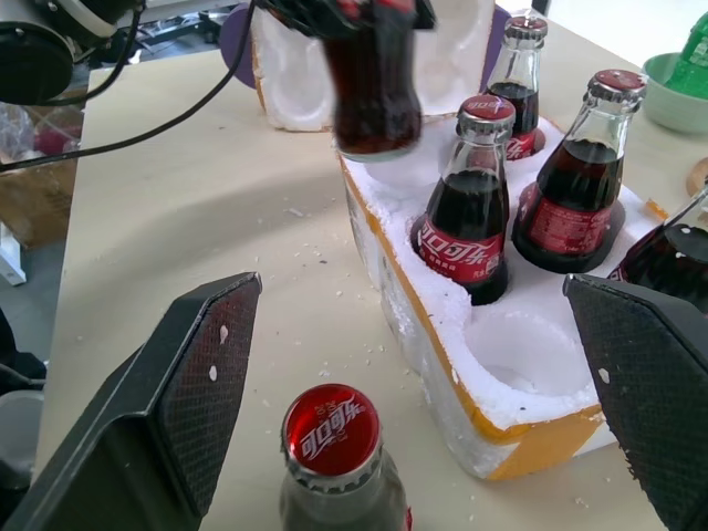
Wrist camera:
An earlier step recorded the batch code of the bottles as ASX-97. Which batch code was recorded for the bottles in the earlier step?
Batch code ASX-97.
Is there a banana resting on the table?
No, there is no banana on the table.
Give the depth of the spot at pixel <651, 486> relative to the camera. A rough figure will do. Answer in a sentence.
The estimated depth of the spot at pixel <651, 486> from the camera is 7 centimetres.
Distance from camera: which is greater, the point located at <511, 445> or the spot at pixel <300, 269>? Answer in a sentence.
Seen from the camera, of the point located at <511, 445> and the spot at pixel <300, 269> the further one is the spot at pixel <300, 269>.
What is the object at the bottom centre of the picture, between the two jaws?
It is a glass bottle with a red cap.
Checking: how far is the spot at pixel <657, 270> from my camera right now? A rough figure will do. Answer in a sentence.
The spot at pixel <657, 270> has a depth from the camera of 21 centimetres.
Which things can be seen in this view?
The view shows glass bottles with red caps, a white foam holder, black gripper jaws, a pale table, a black cable and a green bowl.
